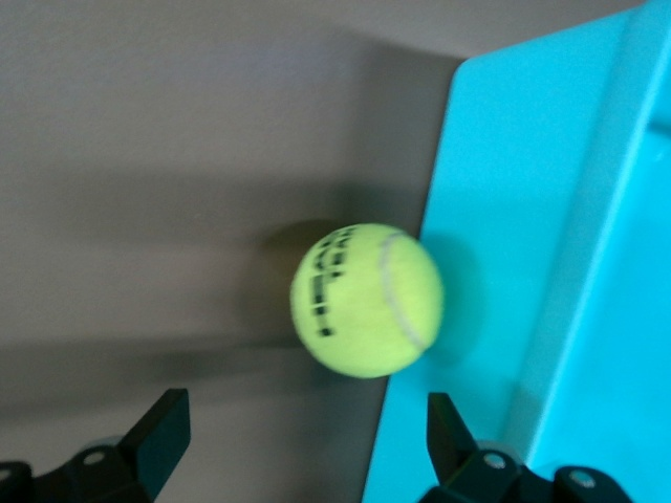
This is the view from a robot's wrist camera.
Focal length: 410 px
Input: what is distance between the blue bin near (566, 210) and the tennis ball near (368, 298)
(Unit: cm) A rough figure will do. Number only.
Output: 8
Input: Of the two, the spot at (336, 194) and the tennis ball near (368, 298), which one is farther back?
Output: spot at (336, 194)
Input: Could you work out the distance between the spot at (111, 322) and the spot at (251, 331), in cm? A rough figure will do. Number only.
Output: 6
